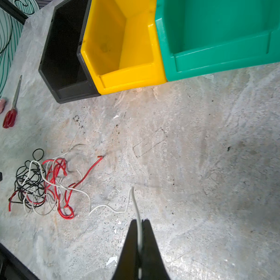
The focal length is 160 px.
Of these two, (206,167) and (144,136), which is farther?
(144,136)

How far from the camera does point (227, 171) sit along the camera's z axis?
17.7 cm

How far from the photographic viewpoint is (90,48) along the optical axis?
23.6 centimetres

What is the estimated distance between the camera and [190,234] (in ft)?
0.594

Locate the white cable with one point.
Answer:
[110,208]

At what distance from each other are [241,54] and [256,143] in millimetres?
89

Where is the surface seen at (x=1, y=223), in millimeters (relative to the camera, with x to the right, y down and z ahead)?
(-340, 193, 387)

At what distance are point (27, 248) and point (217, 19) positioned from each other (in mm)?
506

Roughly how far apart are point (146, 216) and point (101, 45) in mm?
257

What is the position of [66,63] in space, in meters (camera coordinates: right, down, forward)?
(-0.158, -0.153, 0.335)

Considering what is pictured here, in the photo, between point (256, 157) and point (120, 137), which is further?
point (120, 137)

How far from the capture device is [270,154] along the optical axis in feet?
0.530

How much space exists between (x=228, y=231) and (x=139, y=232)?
5.21 inches

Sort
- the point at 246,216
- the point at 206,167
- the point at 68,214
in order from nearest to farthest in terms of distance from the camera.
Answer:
the point at 246,216 < the point at 206,167 < the point at 68,214

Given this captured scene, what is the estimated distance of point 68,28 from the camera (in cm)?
33.9

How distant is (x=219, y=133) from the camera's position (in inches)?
7.47

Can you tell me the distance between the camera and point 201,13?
0.763 feet

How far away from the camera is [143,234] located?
0.079 m
